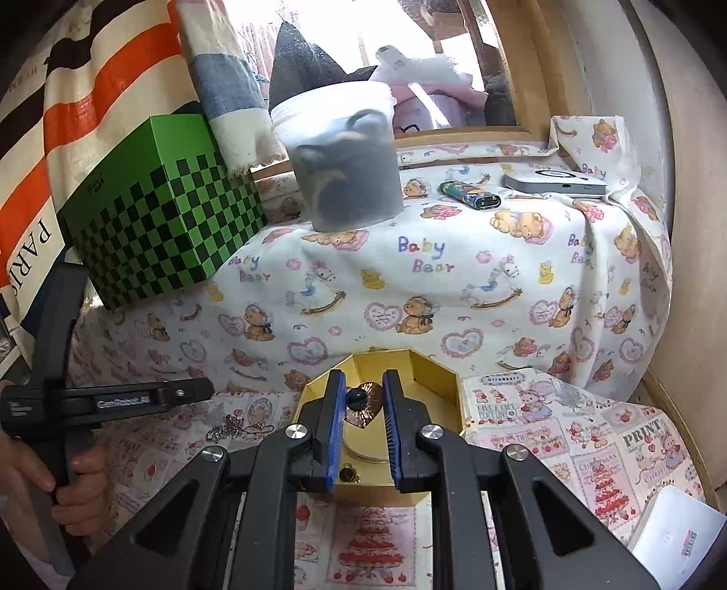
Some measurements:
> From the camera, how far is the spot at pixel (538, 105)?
8.9 inches
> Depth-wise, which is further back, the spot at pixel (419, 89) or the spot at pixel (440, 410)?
the spot at pixel (419, 89)
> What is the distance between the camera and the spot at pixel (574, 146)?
7.6 inches
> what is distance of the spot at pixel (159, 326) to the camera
9.5 inches
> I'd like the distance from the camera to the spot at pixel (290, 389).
10.6 inches
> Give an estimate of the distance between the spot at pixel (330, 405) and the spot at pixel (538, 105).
15.3 inches
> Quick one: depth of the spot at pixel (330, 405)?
3.8 inches
